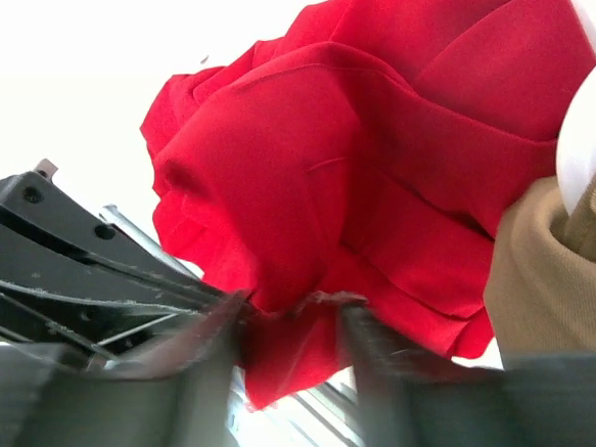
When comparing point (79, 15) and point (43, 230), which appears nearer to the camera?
point (43, 230)

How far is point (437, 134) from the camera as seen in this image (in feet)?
0.593

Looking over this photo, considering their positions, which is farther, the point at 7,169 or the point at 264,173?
the point at 7,169

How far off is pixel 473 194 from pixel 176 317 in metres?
0.154

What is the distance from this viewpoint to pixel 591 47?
0.173m

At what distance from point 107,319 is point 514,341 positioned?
7.11 inches

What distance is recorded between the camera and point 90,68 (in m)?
0.667

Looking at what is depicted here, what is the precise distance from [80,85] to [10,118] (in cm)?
11.9

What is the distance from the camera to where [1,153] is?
0.627 m

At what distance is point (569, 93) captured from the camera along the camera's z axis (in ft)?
0.554

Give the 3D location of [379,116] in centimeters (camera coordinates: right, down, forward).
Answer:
(3.9, -5.2, 19.2)

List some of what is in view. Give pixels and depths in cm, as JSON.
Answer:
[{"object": "tan garment", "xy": [556, 280], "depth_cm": 10.5}, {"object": "skirt", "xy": [372, 157], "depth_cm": 20.3}]

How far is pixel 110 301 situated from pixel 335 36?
171mm

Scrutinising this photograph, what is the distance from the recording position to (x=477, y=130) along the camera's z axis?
0.170 m

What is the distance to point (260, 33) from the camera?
0.364 meters

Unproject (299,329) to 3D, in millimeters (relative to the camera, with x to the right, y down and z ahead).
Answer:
(1, 40, 154)

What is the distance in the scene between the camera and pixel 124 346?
0.209m
